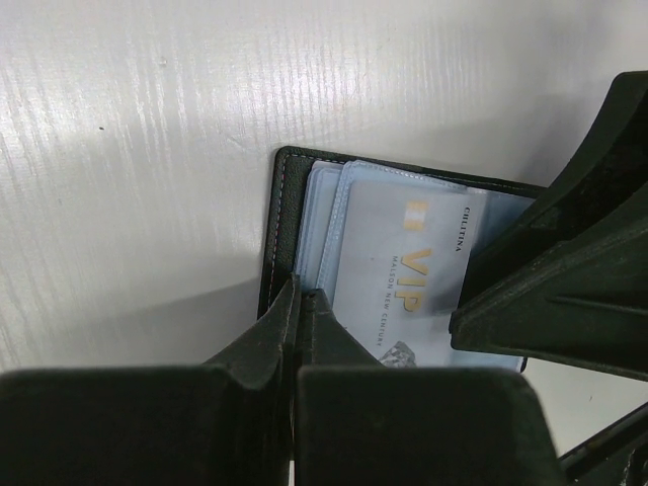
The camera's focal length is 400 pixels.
* **gap fingertips the greyish credit card near (408, 235):** 4.5 centimeters
